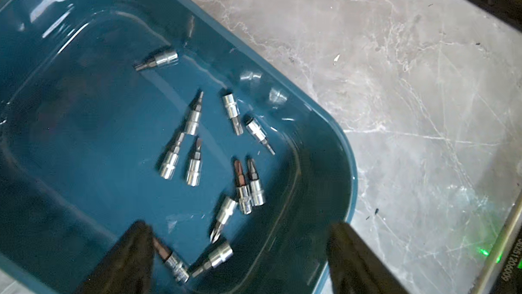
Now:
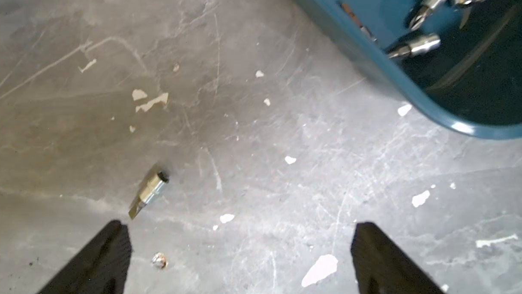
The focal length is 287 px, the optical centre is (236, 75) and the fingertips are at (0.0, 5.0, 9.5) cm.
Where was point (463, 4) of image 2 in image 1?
[246, 213]
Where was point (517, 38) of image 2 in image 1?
[290, 223]
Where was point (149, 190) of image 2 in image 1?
out of view
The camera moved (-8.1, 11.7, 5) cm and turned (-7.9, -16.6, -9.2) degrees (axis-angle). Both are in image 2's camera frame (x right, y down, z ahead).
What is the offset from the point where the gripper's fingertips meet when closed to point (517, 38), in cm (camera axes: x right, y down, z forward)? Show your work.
Match in image 1: (290, 223)
Lens distortion: small, but non-square pixels can throw off triangulation
Depth ≈ 17.1 cm
Right of the camera = (x - centre x) × depth / focal length = (517 - 236) × 17.1 / 287 = 16.7 cm
Down from the camera = (y - centre y) × depth / focal length = (38 - 75) × 17.1 / 287 = -2.2 cm
From the fingertips = (right, down, depth) - fingertips = (16.7, -2.2, 17.1) - (0.0, 5.0, 9.5) = (16.7, -7.2, 7.6) cm
If I closed now, would that point be between the fingertips? no
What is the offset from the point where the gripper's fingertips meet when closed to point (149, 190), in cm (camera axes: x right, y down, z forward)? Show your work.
Match in image 1: out of view, so can't triangulate
Depth ≈ 18.2 cm
Right of the camera ≈ -5.5 cm
Down from the camera ≈ 6.8 cm
From the fingertips = (right, down, depth) - fingertips = (-5.5, 6.8, 18.2) - (0.0, 5.0, 9.5) = (-5.5, 1.8, 8.7) cm
If I closed now, would that point be between the fingertips? no
